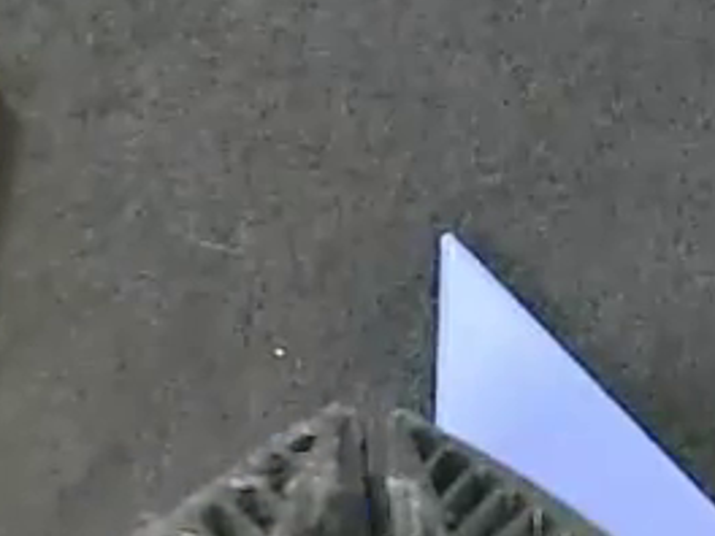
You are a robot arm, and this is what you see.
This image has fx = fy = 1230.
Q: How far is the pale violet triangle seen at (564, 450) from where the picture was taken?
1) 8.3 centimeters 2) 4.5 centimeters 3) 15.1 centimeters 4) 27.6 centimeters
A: 3
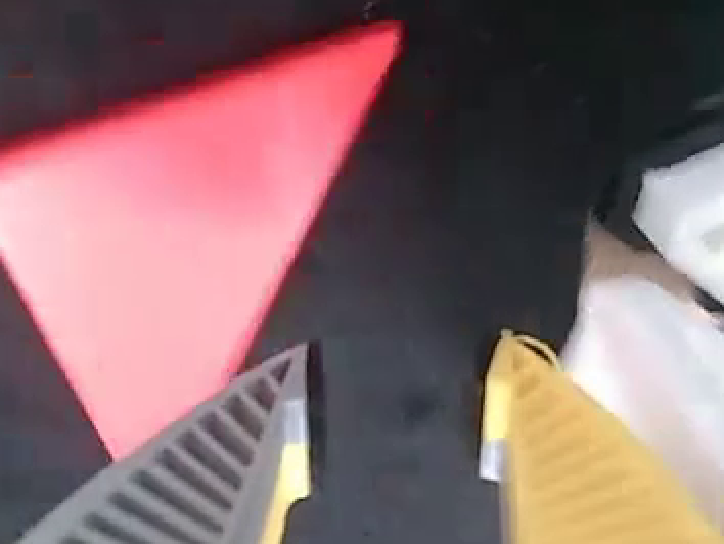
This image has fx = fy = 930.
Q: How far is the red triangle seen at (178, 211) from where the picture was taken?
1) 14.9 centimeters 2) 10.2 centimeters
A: 1
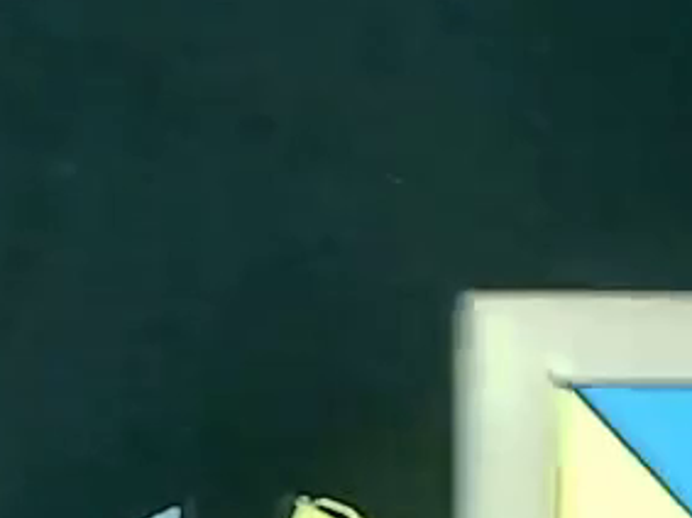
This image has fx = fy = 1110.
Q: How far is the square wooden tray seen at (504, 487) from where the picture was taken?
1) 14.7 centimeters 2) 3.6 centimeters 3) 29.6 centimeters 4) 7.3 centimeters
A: 1
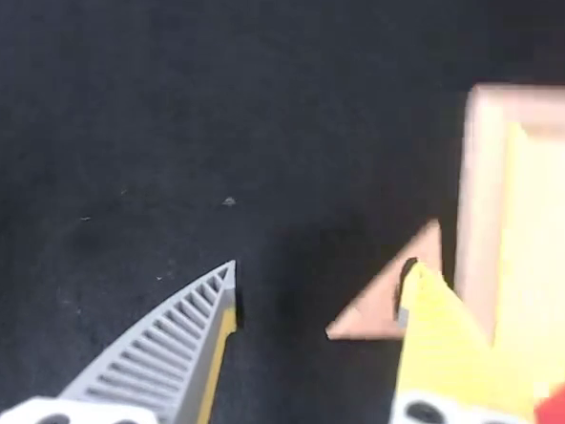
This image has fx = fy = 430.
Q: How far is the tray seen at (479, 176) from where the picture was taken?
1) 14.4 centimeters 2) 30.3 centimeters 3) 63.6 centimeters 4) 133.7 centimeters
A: 1
